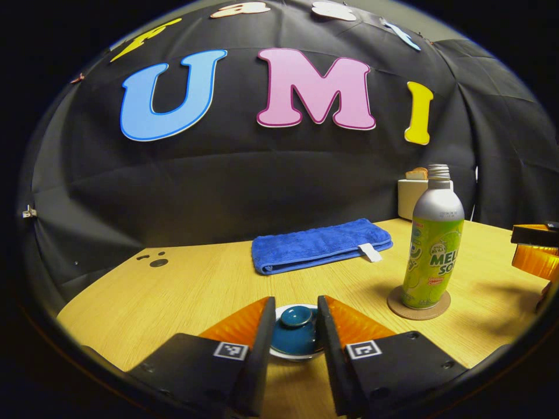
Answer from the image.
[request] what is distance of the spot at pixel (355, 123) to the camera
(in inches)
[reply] 18.5 inches
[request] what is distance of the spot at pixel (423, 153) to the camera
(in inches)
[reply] 20.9 inches
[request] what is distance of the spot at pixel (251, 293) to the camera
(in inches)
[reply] 10.2 inches
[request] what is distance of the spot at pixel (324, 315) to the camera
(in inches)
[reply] 4.0 inches
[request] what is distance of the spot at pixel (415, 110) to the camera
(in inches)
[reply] 18.7 inches
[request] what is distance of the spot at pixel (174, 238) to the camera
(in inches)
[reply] 19.7 inches
